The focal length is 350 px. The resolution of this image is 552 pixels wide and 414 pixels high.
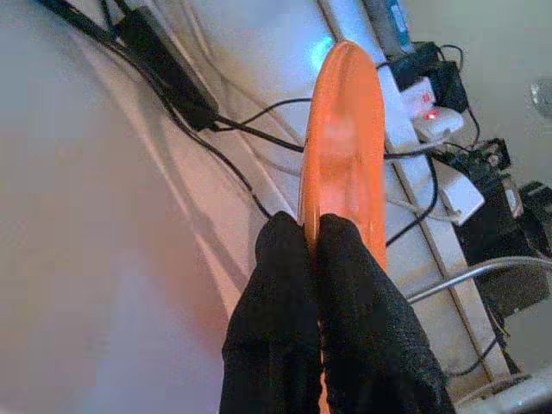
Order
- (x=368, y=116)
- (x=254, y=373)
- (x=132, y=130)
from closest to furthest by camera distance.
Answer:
(x=254, y=373) → (x=368, y=116) → (x=132, y=130)

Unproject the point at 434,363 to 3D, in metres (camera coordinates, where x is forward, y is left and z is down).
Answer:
(0.062, -0.028, 0.028)

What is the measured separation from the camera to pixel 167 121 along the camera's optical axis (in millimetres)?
350

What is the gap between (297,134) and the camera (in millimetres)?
471

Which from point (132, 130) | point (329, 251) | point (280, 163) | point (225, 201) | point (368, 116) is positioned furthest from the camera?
point (280, 163)

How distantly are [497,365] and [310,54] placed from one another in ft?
2.372

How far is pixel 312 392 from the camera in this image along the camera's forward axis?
61 millimetres

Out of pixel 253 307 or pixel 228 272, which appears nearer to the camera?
pixel 253 307

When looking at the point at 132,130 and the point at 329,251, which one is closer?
the point at 329,251

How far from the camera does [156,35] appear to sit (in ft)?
1.160

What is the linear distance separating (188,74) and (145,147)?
0.150 m

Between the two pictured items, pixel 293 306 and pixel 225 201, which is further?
pixel 225 201

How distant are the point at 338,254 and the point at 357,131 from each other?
143 mm

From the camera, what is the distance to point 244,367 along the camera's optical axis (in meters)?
0.060

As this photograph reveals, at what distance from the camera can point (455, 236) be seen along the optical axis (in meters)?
0.563

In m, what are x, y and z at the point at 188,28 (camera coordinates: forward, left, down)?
(0.400, 0.105, -0.210)

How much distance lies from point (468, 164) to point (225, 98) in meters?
0.429

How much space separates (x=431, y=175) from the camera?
0.511m

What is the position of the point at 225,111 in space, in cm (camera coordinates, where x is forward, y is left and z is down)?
(44.3, 6.8, -12.4)

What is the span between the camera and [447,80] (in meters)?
0.517

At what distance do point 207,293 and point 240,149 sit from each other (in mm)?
272

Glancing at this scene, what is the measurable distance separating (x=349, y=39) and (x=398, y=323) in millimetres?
420

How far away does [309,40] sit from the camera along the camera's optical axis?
0.424 meters
